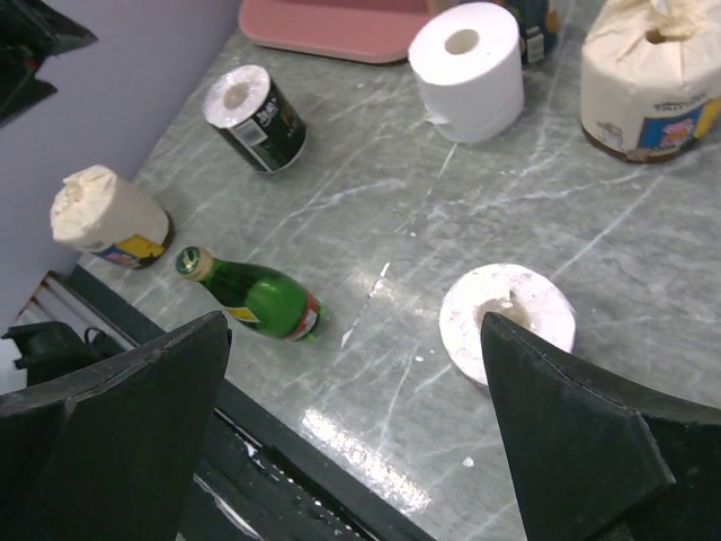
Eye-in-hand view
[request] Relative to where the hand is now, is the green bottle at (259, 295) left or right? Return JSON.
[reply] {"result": "left"}
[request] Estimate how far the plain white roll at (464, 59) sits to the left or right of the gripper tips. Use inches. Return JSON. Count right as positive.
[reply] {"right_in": 3.9}
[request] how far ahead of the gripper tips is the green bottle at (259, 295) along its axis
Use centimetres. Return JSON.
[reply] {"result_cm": 16.8}
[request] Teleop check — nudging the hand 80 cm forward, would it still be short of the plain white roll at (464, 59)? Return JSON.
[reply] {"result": false}
